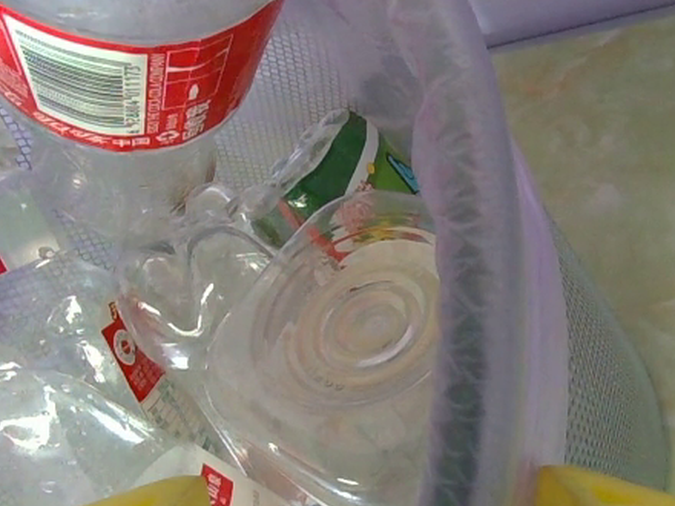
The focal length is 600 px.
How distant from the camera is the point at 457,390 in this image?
0.080m

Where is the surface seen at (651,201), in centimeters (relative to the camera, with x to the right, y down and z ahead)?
(17.4, -2.9, 32.3)

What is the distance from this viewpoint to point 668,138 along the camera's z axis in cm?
32.9

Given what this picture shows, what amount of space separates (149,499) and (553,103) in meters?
0.364

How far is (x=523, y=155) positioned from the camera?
38.1 cm

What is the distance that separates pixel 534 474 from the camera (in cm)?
8.6

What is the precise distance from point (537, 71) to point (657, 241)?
14.5 centimetres

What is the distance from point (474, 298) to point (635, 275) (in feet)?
0.897

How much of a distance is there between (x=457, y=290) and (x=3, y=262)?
17.4 centimetres

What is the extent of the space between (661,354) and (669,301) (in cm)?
2.8

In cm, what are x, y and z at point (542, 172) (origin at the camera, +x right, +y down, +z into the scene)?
(12.8, -5.0, 36.9)

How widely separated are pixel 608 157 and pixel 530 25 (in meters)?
0.121

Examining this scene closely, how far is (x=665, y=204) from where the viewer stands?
1.044 feet

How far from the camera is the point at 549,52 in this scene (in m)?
0.393

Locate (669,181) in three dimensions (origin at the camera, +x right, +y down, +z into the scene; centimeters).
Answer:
(18.3, -3.9, 32.1)

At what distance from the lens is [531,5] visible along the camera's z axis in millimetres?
392

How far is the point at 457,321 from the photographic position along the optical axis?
8.3 centimetres

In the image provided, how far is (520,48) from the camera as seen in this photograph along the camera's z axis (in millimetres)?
408
